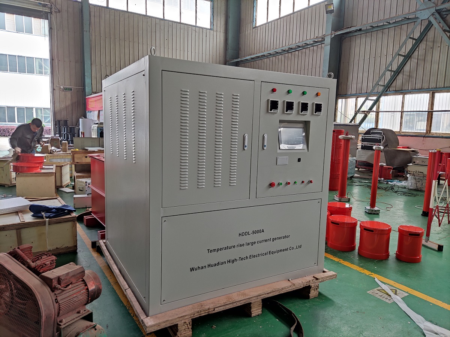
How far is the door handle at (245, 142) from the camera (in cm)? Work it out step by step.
Endpoints: (245, 133), (245, 150)
True size ≈ 12.1 cm
Size in pixels = 150 - 133 = 17 px
Focal length ≈ 320 px
Depth = focal length · true size / size in pixels = 320 · 12.1 / 17 = 227.8 cm
